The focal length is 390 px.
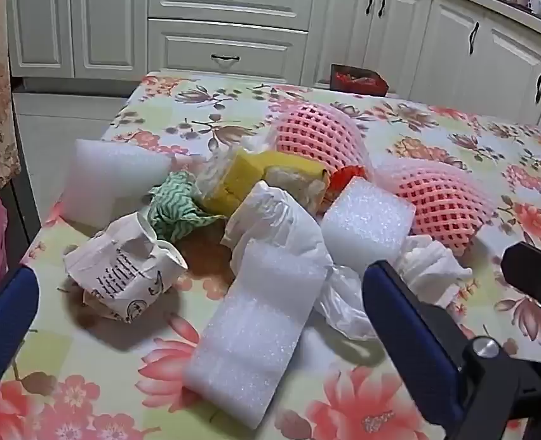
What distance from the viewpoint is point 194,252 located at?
0.306 m

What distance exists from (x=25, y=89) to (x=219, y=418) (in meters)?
2.136

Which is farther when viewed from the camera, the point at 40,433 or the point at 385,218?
the point at 385,218

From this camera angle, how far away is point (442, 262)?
0.271 meters

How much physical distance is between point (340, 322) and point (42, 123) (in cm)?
171.4

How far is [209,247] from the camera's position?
0.313 metres

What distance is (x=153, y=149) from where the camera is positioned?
0.407 meters

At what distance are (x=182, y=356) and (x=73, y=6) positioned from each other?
1807mm

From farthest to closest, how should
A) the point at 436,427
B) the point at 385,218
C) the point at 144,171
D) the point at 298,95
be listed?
the point at 298,95 → the point at 144,171 → the point at 385,218 → the point at 436,427

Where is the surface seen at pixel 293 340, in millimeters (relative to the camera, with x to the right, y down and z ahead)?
(15, 71, 224)

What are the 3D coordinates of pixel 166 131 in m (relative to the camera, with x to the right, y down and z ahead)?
(-0.121, -0.102, 0.436)

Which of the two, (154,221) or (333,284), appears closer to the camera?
(333,284)

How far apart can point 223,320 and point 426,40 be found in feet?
6.206

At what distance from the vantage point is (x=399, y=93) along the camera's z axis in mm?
1851

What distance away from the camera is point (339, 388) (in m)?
0.237

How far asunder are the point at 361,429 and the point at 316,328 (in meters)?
0.081

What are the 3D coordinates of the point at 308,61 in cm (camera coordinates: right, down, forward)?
(19.7, -73.0, 172.4)

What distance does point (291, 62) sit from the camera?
1722 mm

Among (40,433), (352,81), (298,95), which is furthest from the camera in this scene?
(352,81)

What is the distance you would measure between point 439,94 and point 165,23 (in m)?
1.292

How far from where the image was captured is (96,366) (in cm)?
21.7

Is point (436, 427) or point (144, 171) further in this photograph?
point (144, 171)

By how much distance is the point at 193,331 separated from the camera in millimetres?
253
